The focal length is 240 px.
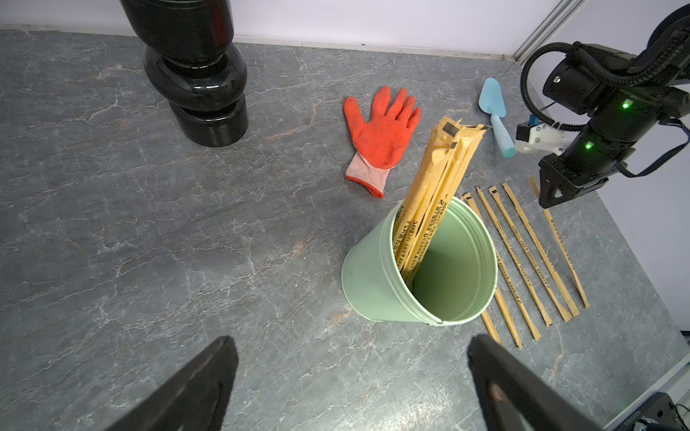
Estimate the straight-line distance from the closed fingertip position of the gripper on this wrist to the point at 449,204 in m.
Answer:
0.160

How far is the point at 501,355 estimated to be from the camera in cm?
8.0

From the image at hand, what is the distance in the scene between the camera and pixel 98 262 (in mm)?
264

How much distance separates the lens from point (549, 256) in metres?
0.445

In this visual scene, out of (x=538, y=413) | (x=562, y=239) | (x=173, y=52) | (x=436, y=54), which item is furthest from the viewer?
(x=436, y=54)

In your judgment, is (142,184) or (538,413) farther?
(142,184)

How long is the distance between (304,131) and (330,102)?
80 millimetres

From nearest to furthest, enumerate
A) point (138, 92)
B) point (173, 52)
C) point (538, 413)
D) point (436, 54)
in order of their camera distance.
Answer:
1. point (538, 413)
2. point (173, 52)
3. point (138, 92)
4. point (436, 54)

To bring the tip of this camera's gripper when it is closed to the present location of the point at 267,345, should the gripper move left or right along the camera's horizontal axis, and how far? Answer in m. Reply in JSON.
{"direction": "left", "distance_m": 0.093}

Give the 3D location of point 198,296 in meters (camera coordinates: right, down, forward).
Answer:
(-0.172, 0.090, 0.277)

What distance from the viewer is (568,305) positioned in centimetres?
41.6

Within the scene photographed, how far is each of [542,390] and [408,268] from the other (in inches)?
7.13

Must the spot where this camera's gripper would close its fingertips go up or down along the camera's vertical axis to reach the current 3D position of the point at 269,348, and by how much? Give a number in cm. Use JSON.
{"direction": "down", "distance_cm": 9.6}

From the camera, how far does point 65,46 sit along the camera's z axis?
33.9cm

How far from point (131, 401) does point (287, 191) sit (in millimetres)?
261

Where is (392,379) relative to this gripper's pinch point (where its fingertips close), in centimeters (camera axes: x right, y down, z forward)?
(5.5, 14.4, 20.6)

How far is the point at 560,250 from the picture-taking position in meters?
0.459

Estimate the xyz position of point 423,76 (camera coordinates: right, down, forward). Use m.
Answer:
(0.167, -0.281, 0.534)

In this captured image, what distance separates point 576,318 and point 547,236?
136 mm

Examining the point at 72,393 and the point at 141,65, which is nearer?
the point at 72,393

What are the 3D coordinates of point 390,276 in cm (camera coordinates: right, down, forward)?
(3.3, 4.6, 18.8)

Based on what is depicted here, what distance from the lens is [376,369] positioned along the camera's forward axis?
0.985 ft

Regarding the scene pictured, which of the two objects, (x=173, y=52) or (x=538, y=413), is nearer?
(x=538, y=413)

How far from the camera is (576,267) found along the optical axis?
1.489ft

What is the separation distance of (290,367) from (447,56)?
0.679m

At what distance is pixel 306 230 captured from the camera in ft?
1.112

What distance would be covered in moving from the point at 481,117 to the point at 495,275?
1.476 feet
